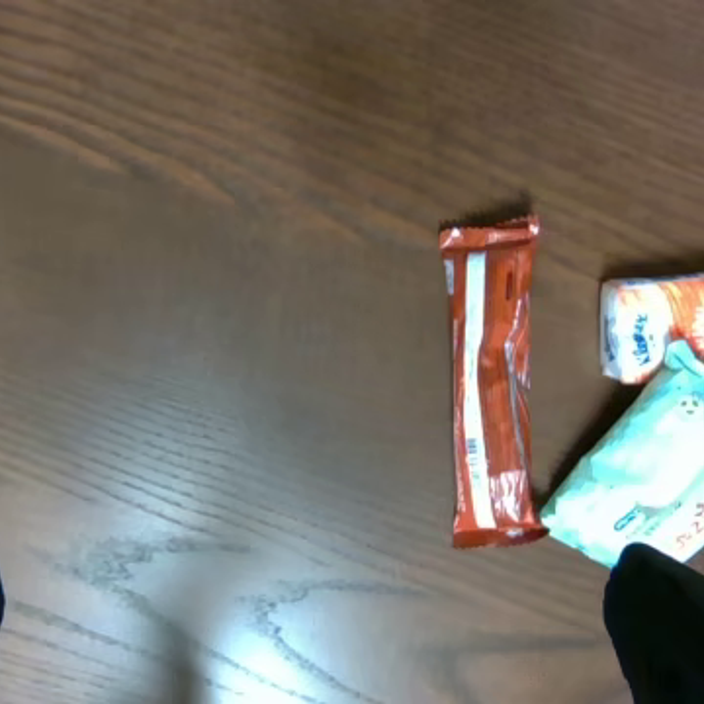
(1) Would you say the brown-orange snack bar near x=485, y=253 is less than 20 inches from the gripper's fingertips? Return a boolean.
Solution: true
(2) how far left or right do the fingers have to go to be in line with the small orange packet near x=699, y=309
I need it in inches. No need to be exact.
Solution: 8 right
(3) How far is the small orange packet near x=699, y=309 in front of your fingers, counting only the gripper's forward direction? I need it in inches. No need to be exact.
Solution: 9
